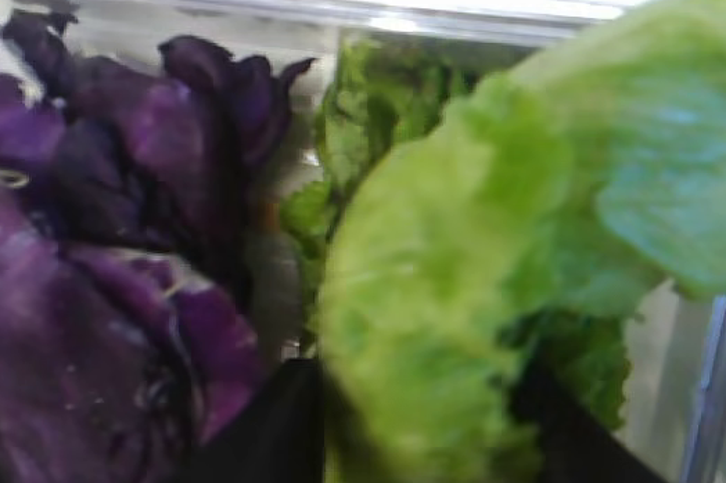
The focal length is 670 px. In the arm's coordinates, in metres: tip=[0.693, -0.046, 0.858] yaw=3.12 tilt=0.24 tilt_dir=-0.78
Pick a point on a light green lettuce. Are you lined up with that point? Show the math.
Light green lettuce: at (441, 359)
Where the gripper would land: (415, 413)
Gap right in the picture ≈ 0.009 m
Gap up in the picture ≈ 0.023 m
Picture right, in the arm's axes = (cos(yaw), sin(yaw)) = (cos(3.12), sin(3.12)) = (-1.000, 0.022)
Picture up, in the arm's axes = (-sin(yaw), cos(yaw)) = (-0.022, -1.000)
Move = gap right × picture right + gap up × picture up = 0.009 × (-1.000, 0.022) + 0.023 × (-0.022, -1.000) = (-0.010, -0.023) m
Goal = tip + move = (0.693, -0.046) + (-0.010, -0.023) = (0.683, -0.069) m
Distance to move = √((-0.010)² + (-0.023)²) = 0.025 m
Lined up (within 0.02 m)? 0.025 ≥ 0.02, so no
